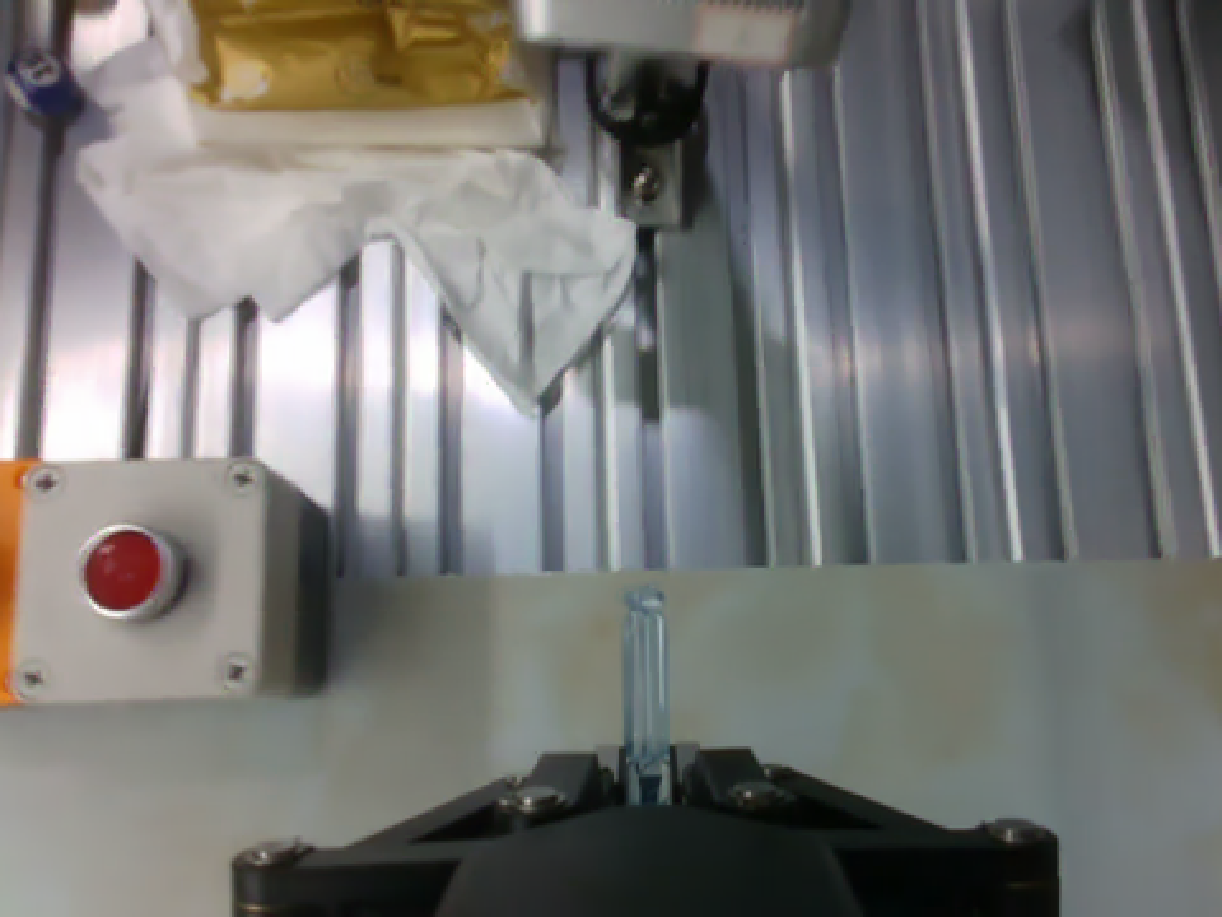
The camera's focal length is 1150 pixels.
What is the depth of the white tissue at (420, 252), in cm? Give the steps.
Physical span ≈ 21.5 cm
Endpoints: (85, 151), (609, 310)
Span in the image = √((609 - 85)² + (310 - 151)²) = 548 px
Depth = focal length × physical span / span in the image = 1150 × 21.5 / 548 = 45.1 cm
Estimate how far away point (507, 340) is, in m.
0.458
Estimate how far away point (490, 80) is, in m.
0.445
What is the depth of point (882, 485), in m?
0.459
